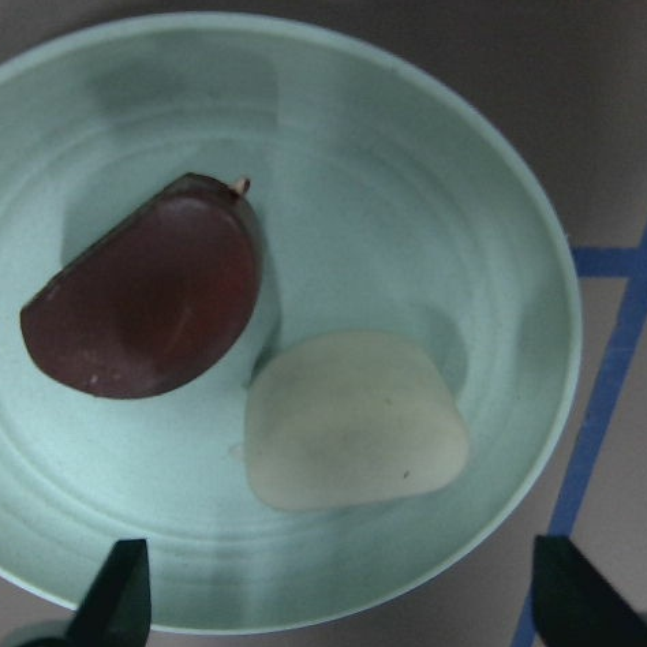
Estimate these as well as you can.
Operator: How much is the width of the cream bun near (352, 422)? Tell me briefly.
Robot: About 5.8 centimetres.
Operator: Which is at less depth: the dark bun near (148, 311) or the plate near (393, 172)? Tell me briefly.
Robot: That's the dark bun.
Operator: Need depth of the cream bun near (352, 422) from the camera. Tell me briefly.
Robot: The cream bun near (352, 422) sits about 16.3 centimetres away.
